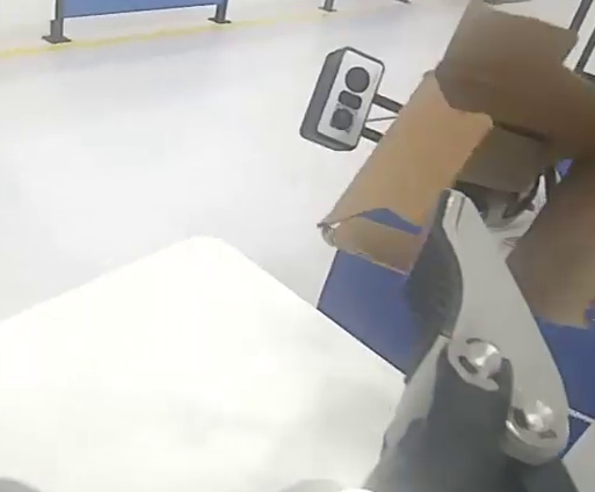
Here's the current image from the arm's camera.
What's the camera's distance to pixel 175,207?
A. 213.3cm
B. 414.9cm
A

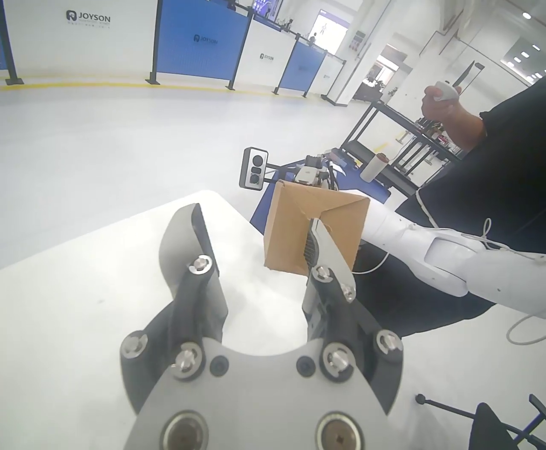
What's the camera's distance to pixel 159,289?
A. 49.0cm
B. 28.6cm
A

